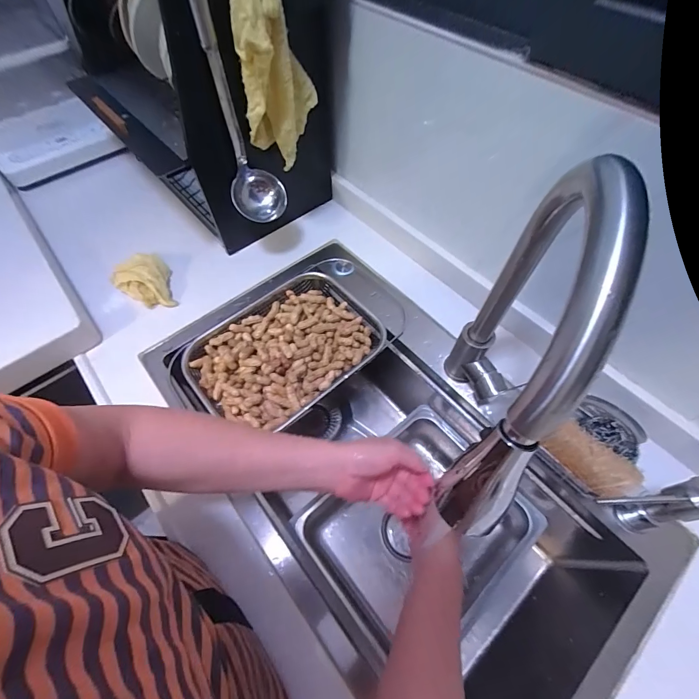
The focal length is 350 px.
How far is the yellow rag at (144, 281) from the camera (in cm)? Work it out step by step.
Endpoints: (111, 279), (170, 279)
Physical size ≈ 10.1 cm
Size in pixels = 170 - 111 = 59 px
Depth = focal length × physical size / size in pixels = 350 × 10.1 / 59 = 59.9 cm
